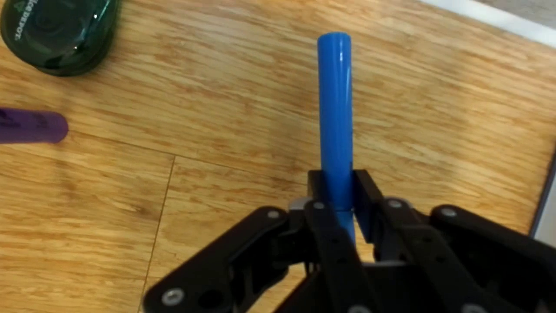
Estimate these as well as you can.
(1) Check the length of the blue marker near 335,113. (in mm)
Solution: My estimate is 91mm.
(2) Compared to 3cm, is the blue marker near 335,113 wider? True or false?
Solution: False.
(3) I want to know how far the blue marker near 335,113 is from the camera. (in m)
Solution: Depth: 0.16m.
